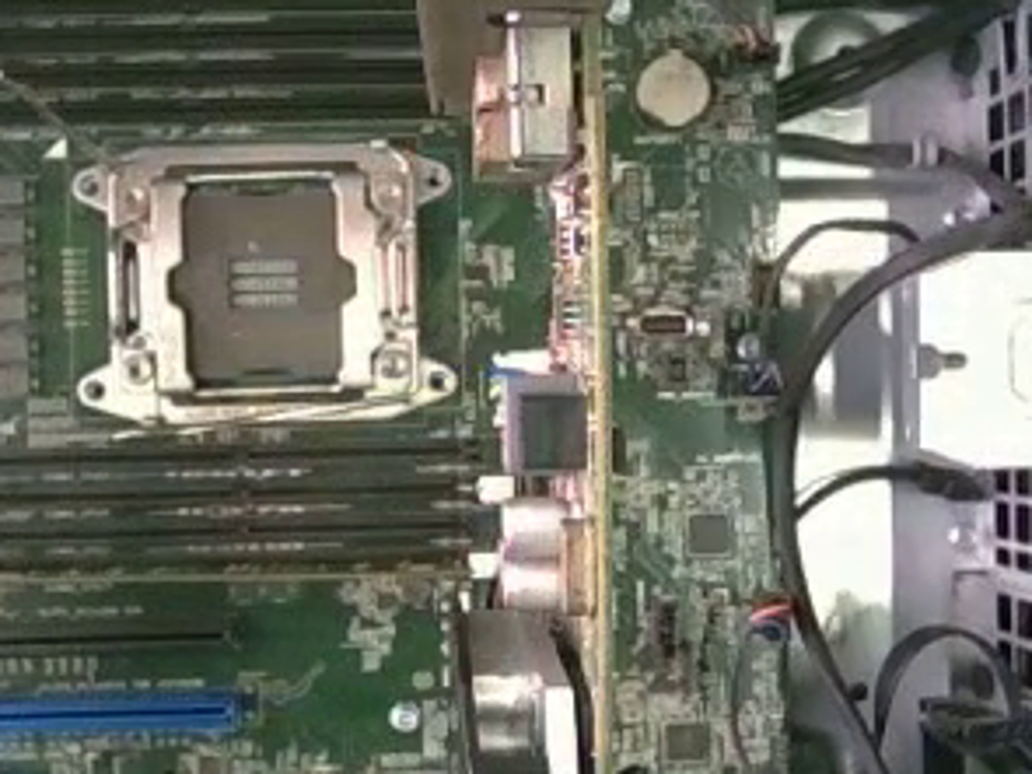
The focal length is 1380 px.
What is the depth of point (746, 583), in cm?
38.6
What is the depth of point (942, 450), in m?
0.306
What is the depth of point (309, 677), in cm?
38.1
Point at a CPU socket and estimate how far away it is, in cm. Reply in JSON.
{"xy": [257, 260], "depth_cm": 37.6}
